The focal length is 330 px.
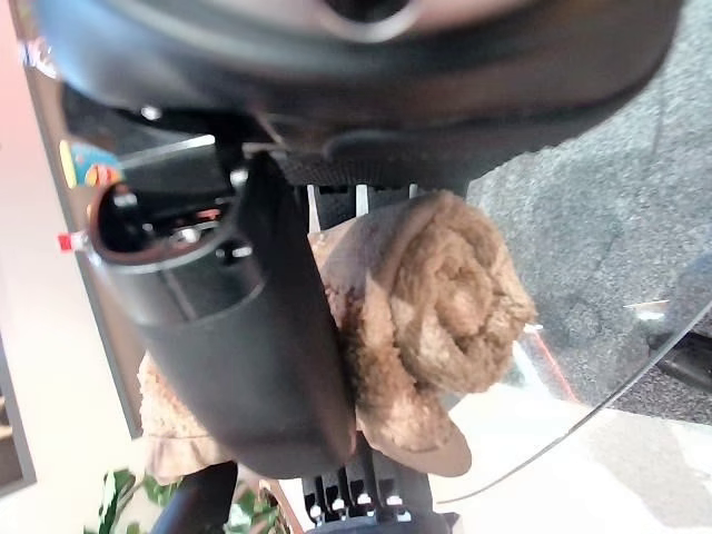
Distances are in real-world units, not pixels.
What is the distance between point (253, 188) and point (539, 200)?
0.62 m

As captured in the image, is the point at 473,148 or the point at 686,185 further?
the point at 686,185

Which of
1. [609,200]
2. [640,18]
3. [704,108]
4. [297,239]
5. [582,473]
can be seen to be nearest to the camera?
[640,18]

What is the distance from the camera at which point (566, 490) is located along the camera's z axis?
2.126 feet

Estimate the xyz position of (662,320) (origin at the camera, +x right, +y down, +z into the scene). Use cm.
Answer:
(44.1, 6.4, 47.9)

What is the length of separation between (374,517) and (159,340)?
141mm

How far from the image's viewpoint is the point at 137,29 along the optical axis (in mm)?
41

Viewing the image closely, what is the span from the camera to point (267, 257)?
2.49 inches

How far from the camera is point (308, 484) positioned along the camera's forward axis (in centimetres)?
18.4

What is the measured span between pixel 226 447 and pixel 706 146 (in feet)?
2.00

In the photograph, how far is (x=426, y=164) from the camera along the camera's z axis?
7.1cm

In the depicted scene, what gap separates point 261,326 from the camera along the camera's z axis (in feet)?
0.22

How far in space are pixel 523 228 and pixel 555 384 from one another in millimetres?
288

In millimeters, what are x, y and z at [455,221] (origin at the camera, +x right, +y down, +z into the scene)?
(27, -15, 90)

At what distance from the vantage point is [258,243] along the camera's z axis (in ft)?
0.20

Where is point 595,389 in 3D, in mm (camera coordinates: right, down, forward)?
(405, 190, 563)

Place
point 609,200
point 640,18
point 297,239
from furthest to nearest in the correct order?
point 609,200 → point 297,239 → point 640,18

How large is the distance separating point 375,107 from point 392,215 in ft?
0.14

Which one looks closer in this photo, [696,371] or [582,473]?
[696,371]

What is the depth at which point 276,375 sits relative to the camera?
0.07m

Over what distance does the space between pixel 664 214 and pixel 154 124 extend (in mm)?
609

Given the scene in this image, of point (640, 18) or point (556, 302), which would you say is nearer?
point (640, 18)

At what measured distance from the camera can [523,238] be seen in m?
0.60
